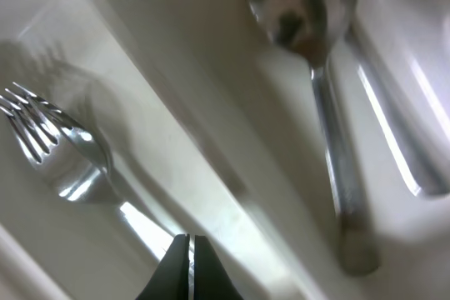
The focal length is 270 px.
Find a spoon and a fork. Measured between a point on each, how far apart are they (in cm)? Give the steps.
Spoon: at (305, 24), depth ≈ 11.3 cm
Fork: at (70, 159), depth ≈ 13.9 cm
Gap in the image plane ≈ 12.5 cm
Depth gap = 13.9 - 11.3 = 2.6 cm
Total distance = √(gap in the image plane² + depth gap²) = √(12.5² + 2.6²) = 12.8 cm
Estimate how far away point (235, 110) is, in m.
0.131
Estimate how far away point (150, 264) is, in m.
0.167
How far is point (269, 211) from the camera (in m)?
0.141
